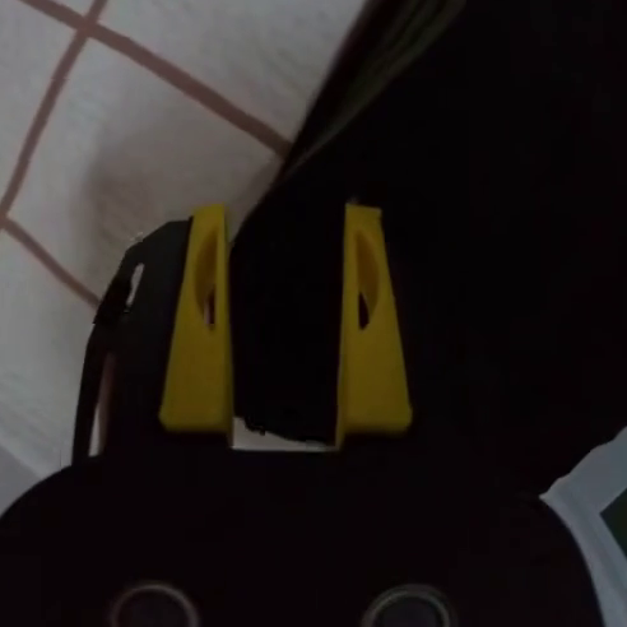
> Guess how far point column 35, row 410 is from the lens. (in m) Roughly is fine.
Around 0.33 m.
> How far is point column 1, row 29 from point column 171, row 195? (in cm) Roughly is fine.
Best guess: 25 cm.
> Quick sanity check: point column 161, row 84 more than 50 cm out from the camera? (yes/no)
No
